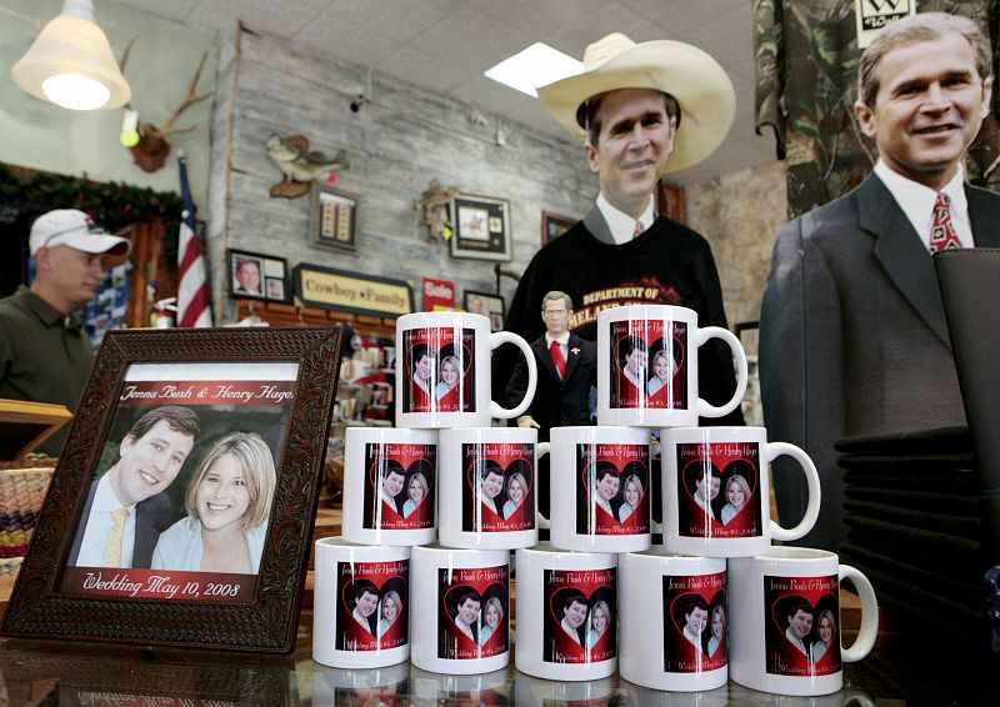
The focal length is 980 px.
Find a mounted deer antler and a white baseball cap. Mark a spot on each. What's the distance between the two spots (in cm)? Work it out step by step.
Mounted deer antler: pixel (161, 135), depth ≈ 314.2 cm
White baseball cap: pixel (74, 234), depth ≈ 235.7 cm
Gap across the image ≈ 41.7 cm
Depth gap = 314.2 − 235.7 = 78.5 cm
Total distance = √(gap across the image² + depth gap²) = √(41.7² + 78.5²) = 88.9 cm
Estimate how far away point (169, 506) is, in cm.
96.7
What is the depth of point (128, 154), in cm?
310.7
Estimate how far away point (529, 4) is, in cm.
307.5
